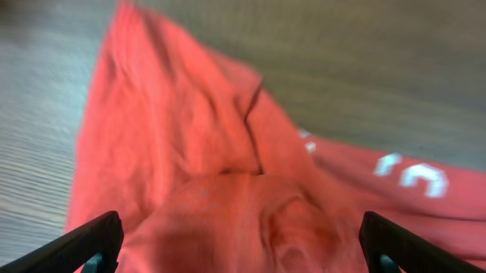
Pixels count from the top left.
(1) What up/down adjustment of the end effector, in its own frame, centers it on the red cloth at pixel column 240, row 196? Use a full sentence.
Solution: The TCP, moving up or down in the tool frame to center on the red cloth at pixel column 240, row 196, needs to go 4 centimeters down.
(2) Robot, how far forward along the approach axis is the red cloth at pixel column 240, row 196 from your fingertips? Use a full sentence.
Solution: The red cloth at pixel column 240, row 196 lies ahead of the gripper tips, along the gripper axis, by 7 centimeters.
